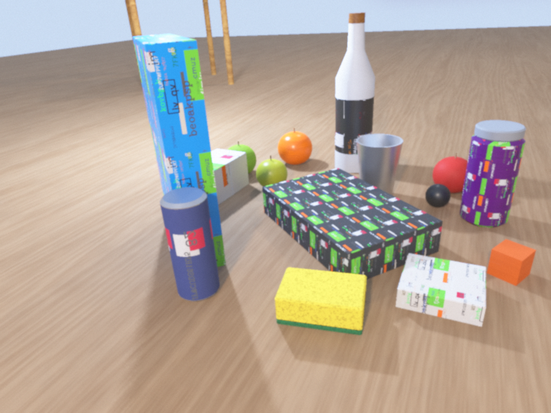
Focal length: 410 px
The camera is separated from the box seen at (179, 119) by 46.7 cm.
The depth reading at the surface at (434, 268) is 48.9 cm.
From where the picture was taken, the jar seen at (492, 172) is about 57.7 cm away.
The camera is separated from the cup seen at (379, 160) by 67.4 cm.
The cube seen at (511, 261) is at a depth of 48.8 cm.
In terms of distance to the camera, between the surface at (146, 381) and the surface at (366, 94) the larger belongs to the surface at (366, 94).
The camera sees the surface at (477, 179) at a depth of 59.4 cm.
